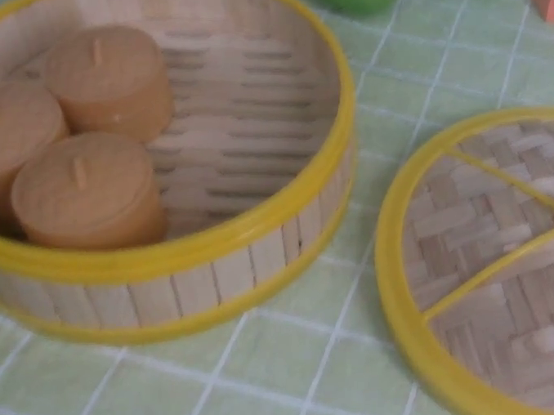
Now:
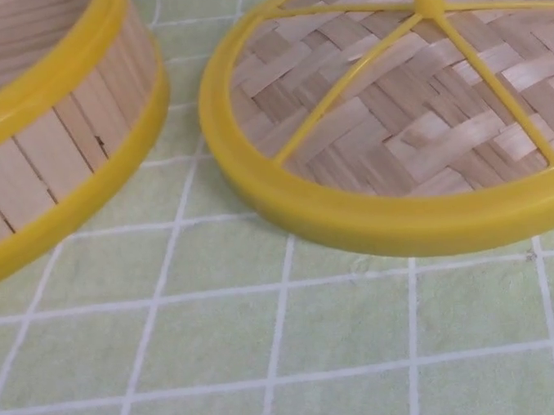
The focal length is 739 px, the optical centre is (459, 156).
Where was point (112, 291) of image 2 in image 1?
[278, 375]
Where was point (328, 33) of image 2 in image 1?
[493, 203]
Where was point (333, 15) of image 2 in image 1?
[501, 185]
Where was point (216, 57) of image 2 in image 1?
[397, 181]
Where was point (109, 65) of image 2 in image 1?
[324, 190]
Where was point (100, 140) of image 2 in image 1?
[300, 242]
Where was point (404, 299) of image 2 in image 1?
out of view
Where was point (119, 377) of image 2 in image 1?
out of view
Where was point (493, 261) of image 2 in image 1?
out of view
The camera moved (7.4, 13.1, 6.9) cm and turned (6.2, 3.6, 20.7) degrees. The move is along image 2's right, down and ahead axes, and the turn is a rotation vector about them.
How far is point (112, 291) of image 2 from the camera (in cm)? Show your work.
Same point in image 1: (278, 375)
Lens distortion: small
With the camera's turn undone = (278, 375) rotated by (-6.2, -3.6, -20.7) degrees = (330, 530)
Parallax in y = 530 - 291 = 239 px
Pixels from centre = 530 - 156 = 374 px
Depth = (focal length * move down - pixels from centre * move ahead) / parallax = (739 * 13.1 - 374 * 6.9) / 239 = (9680.9 - 2580.6) / 239 = 7100.3 / 239 = 29.7 cm
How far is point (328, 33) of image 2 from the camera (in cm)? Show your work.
Same point in image 1: (493, 203)
Lens distortion: small
With the camera's turn undone = (493, 203) rotated by (-6.2, -3.6, -20.7) degrees = (477, 275)
Parallax in y = 275 - 33 = 242 px
Pixels from centre = 275 - 156 = 119 px
Depth = (focal length * move down - pixels from centre * move ahead) / parallax = (739 * 13.1 - 119 * 6.9) / 242 = (9680.9 - 821.1) / 242 = 8859.8 / 242 = 36.6 cm
